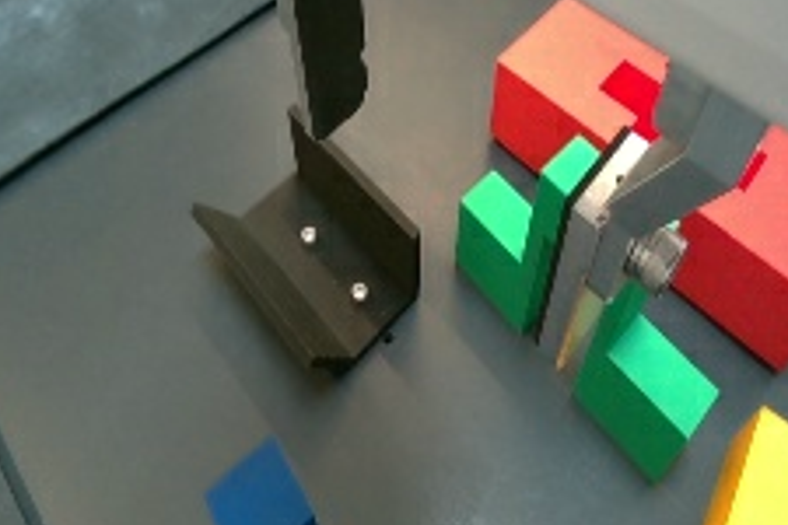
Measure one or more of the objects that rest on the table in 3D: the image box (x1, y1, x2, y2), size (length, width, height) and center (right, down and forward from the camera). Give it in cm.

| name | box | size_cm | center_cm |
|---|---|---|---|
| green block | [574, 284, 718, 483] | [6.0, 3.3, 6.8] | [13.5, 5.6, 28.4] |
| black metal bracket | [193, 108, 420, 371] | [12.0, 8.7, 4.5] | [-5.5, 0.4, 34.8] |

